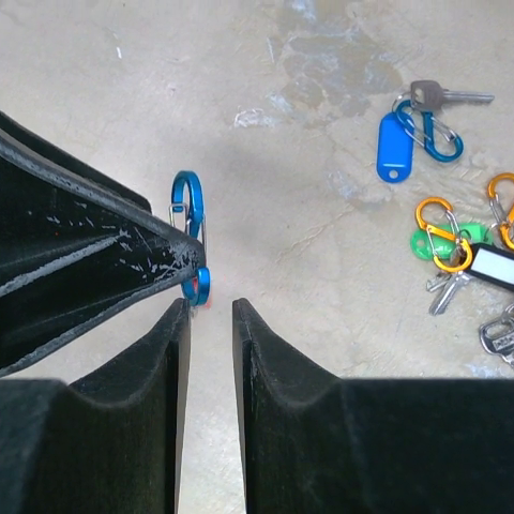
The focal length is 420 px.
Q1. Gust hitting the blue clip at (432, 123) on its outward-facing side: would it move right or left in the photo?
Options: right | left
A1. left

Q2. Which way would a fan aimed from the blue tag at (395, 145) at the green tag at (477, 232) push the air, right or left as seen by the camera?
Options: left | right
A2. right

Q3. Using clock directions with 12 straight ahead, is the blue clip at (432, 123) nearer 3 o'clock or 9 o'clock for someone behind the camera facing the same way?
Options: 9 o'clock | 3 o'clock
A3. 3 o'clock

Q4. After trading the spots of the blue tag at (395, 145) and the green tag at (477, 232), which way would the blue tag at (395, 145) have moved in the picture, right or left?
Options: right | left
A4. right

